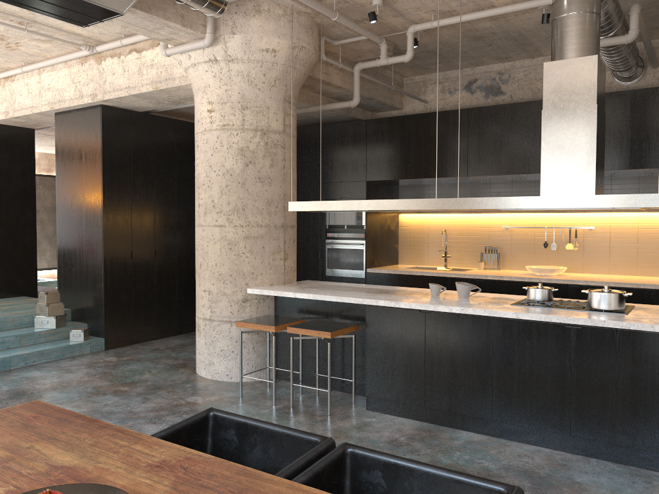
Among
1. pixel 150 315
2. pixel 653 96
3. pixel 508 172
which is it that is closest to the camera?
pixel 653 96

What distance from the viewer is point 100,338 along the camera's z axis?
7074 mm

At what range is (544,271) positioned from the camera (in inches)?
276

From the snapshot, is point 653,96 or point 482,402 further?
point 653,96

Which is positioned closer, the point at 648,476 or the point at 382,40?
the point at 648,476

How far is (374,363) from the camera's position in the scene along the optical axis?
4775 millimetres

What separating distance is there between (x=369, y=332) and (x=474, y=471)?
148cm

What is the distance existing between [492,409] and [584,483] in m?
0.85

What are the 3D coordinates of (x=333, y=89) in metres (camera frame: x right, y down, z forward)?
(0.05, -2.04, 7.41)

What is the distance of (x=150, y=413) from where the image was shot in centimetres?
473

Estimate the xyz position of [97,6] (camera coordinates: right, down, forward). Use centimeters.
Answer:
(-157, -163, 387)

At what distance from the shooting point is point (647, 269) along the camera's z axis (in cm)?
695

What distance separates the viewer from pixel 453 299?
4.79 metres

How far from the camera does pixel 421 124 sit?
24.4 feet

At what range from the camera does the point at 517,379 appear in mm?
4120

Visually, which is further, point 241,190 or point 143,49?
point 143,49

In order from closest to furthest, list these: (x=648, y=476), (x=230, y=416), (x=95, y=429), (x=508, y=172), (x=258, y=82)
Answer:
(x=95, y=429)
(x=230, y=416)
(x=648, y=476)
(x=258, y=82)
(x=508, y=172)

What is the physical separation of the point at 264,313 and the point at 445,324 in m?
2.03

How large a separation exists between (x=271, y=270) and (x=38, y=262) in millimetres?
11691

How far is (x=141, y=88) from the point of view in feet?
20.7

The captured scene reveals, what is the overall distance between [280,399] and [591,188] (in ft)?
10.2

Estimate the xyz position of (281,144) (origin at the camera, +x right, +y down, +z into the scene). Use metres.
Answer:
(-0.49, -1.04, 5.78)

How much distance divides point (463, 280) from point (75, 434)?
564cm
